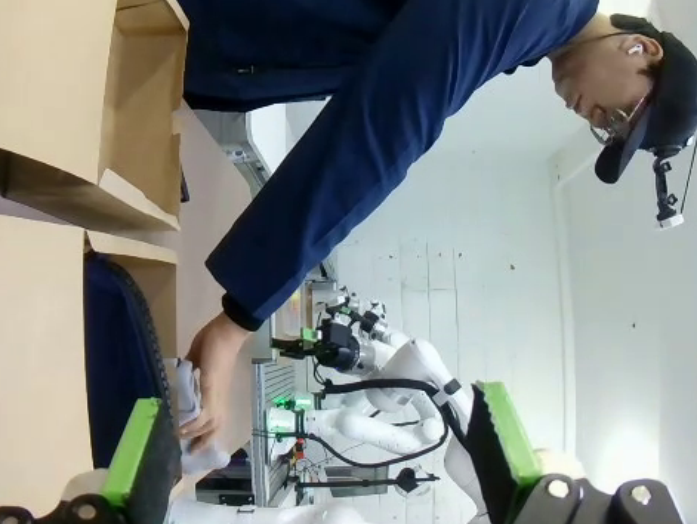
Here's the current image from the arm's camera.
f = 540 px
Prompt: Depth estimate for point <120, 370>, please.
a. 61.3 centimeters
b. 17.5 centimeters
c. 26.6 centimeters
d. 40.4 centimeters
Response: d.

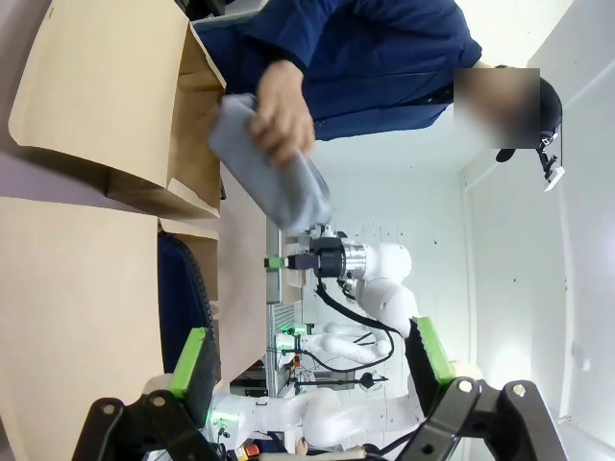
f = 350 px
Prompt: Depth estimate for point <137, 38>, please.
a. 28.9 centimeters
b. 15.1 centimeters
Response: a.

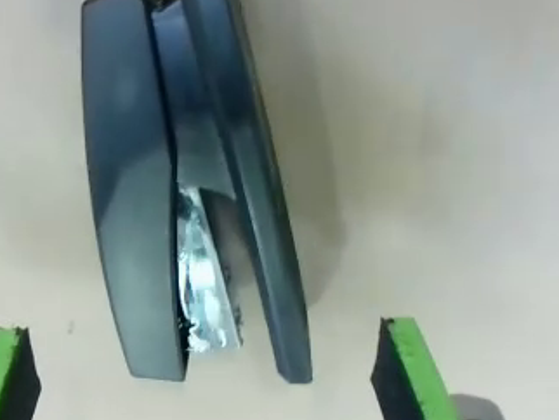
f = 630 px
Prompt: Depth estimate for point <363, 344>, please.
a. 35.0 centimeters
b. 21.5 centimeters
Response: b.

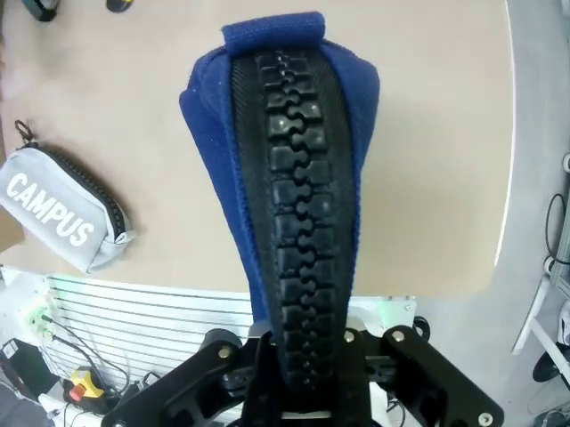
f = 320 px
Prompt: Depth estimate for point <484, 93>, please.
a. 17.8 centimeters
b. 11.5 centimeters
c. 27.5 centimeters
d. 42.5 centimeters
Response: c.

